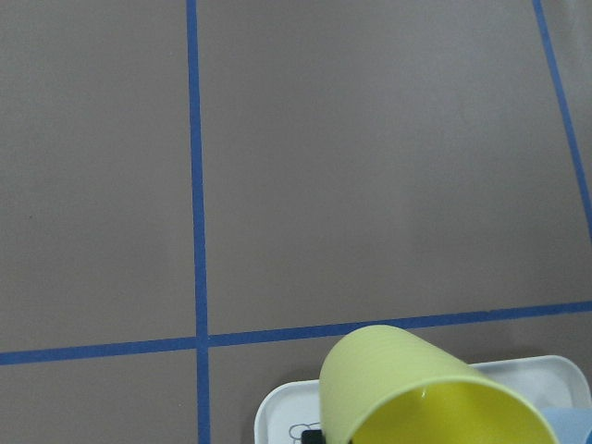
**Question:** Say the depth of the spot at 414,381.
**Answer:** 6 in

**Question:** Say the depth of the spot at 115,373.
**Answer:** 14 in

**Question:** Say the depth of the spot at 537,343.
**Answer:** 16 in

**Question:** Say the depth of the spot at 111,388.
**Answer:** 14 in

**Question:** Say the depth of the spot at 204,202.
**Answer:** 16 in

**Question:** Say the depth of the spot at 464,357.
**Answer:** 16 in

**Question:** Camera distance of the spot at 5,30?
**Answer:** 16 in

**Question:** Q: distance between the spot at 5,30 and the spot at 414,381?
**Answer:** 19 in

